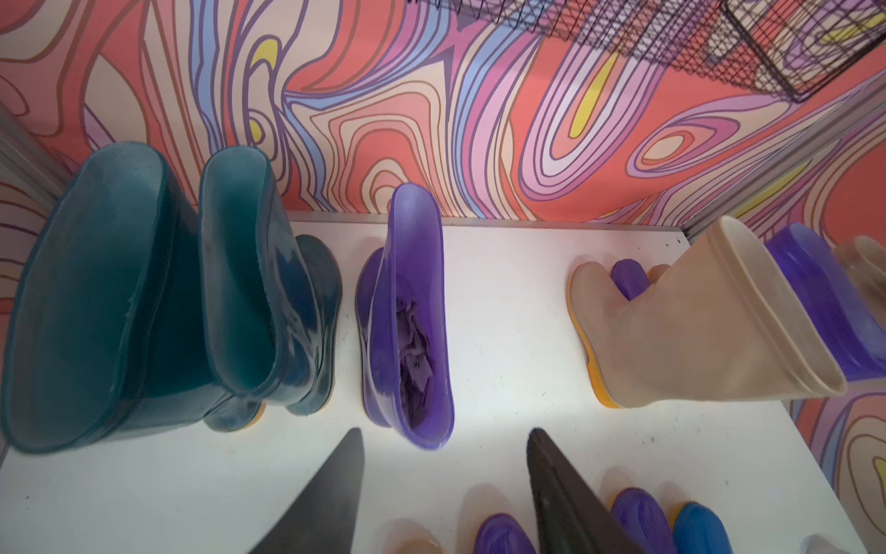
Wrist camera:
The beige boot at x=715, y=337: nearer than 600 mm to the end effector's fingertips?
Yes

